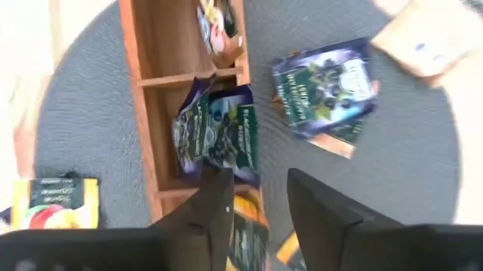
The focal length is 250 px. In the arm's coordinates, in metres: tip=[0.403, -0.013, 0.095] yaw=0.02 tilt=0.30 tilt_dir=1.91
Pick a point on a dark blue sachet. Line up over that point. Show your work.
Dark blue sachet: pixel (216, 135)
Going straight down, the gripper lands at: (263, 149)
Offset right in the picture ≈ -0.031 m
Offset up in the picture ≈ 0.016 m
Picture right, in the arm's axes = (cos(yaw), sin(yaw)) = (cos(0.02), sin(0.02)) = (1.000, 0.020)
Picture up, in the arm's axes = (-sin(yaw), cos(yaw)) = (-0.020, 1.000)
Move = offset right × picture right + offset up × picture up = -0.031 × (1.000, 0.020) + 0.016 × (-0.020, 1.000) = (-0.031, 0.015) m
Goal = tip + move = (0.403, -0.013) + (-0.031, 0.015) = (0.372, 0.002) m
Distance to move = √((-0.031)² + 0.015²) = 0.034 m
Already lined up (within 0.02 m)? 0.034 ≥ 0.02, so no
